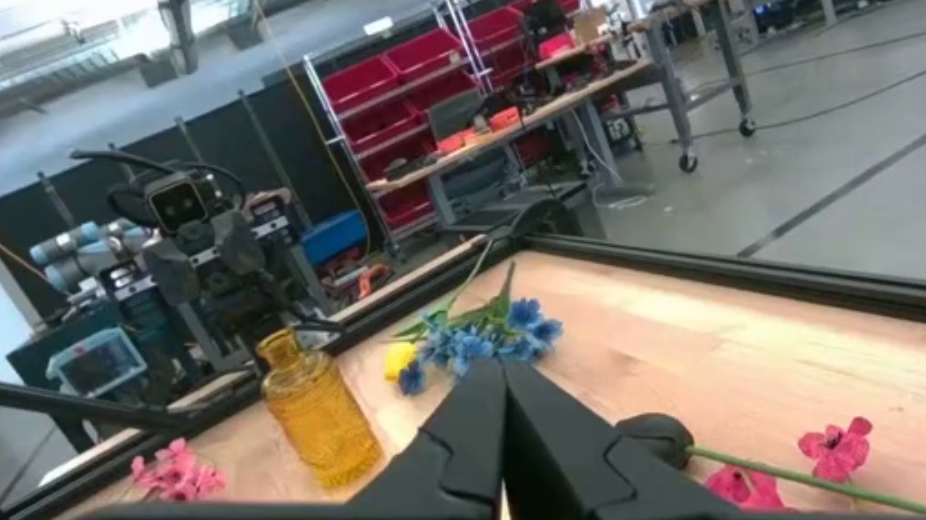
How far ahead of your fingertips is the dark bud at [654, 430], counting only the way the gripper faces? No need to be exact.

19 centimeters.

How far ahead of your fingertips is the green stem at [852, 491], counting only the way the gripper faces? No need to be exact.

12 centimeters.

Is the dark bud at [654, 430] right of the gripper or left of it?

For the dark bud at [654, 430], it's right.

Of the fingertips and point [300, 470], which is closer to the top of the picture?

The fingertips are nearer the top of the picture than point [300, 470].

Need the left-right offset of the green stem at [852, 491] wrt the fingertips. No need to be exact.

17 centimeters right, approximately.

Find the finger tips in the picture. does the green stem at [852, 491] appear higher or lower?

In the picture, the green stem at [852, 491] appears lower than the finger tips.

